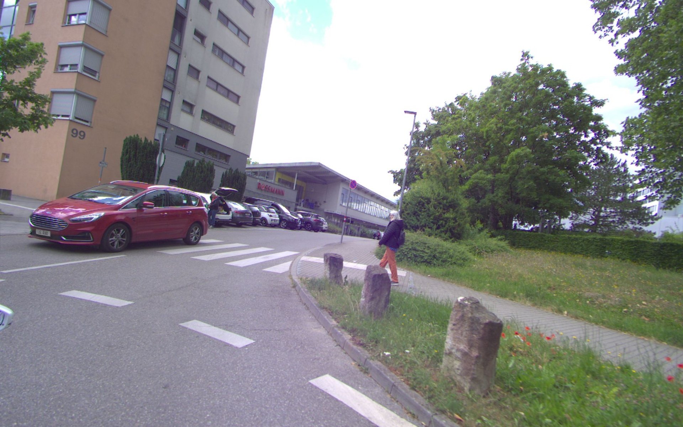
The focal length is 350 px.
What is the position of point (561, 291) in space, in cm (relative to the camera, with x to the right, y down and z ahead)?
(565, 171, 907)

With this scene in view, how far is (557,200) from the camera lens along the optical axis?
23.6m

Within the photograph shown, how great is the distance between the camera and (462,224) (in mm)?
16251

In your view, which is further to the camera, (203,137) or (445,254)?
(203,137)

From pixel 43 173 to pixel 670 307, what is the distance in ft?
93.8

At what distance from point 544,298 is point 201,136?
92.2 feet

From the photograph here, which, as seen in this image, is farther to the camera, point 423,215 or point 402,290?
point 423,215

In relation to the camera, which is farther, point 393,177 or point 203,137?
point 393,177

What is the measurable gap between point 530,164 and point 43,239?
25.1 meters

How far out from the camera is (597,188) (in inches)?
1534

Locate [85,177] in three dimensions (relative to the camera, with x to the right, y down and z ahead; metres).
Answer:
(-15.75, -2.67, 21.49)

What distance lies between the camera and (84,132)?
21.1 metres

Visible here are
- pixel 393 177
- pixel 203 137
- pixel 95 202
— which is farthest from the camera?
pixel 393 177

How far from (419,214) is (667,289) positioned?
8.56 metres

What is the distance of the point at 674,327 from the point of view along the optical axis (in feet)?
22.5

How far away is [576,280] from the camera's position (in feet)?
33.3

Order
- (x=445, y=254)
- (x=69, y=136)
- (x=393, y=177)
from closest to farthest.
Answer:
(x=445, y=254) → (x=69, y=136) → (x=393, y=177)

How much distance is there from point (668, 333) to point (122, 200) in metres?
13.0

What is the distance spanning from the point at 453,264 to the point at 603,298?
14.4 feet

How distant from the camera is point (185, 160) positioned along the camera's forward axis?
92.4 ft

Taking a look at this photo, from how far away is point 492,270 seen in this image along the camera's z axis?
1115cm

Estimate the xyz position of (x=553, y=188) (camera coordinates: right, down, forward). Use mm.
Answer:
(16168, -2540, 26952)

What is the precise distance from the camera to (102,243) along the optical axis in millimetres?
7830
